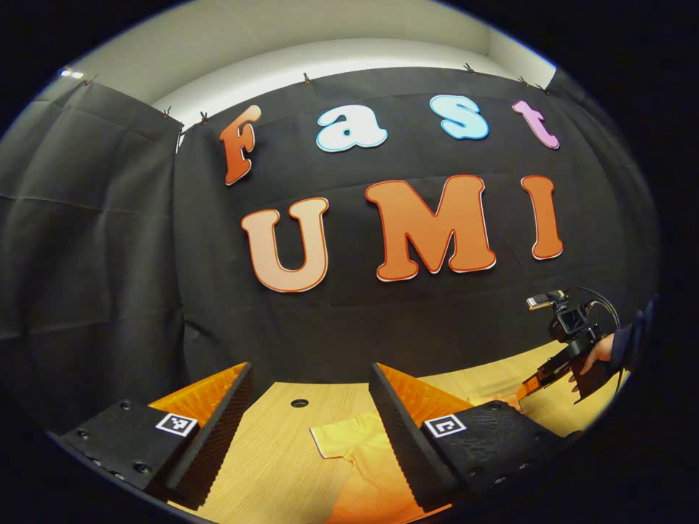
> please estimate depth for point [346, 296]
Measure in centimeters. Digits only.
73.1
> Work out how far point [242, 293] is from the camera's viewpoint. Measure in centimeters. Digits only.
76.8
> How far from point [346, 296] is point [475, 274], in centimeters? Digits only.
42.7
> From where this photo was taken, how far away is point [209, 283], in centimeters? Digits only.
72.5
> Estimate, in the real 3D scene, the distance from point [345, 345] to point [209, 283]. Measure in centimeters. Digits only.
54.6
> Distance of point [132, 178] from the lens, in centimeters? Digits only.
56.3
